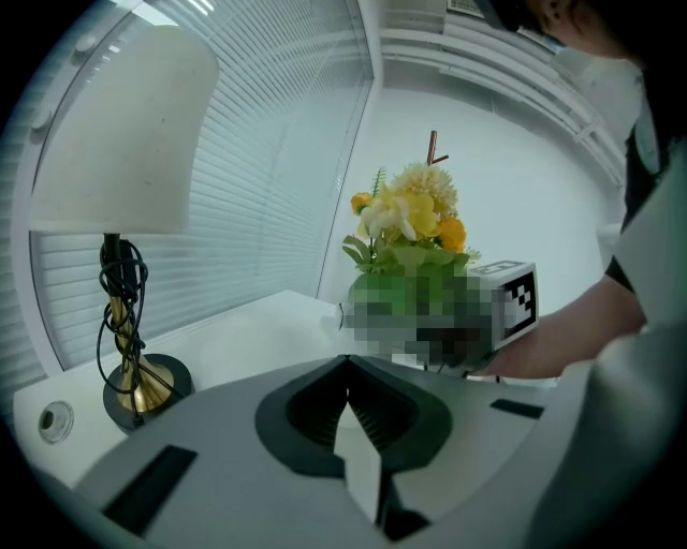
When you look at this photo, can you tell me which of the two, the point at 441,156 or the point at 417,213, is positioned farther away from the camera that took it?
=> The point at 441,156 lies farther out.
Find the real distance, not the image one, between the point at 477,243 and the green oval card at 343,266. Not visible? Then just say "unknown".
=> unknown
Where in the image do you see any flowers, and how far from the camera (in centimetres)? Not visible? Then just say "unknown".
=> 413,220, 12 centimeters
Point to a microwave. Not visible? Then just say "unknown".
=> unknown
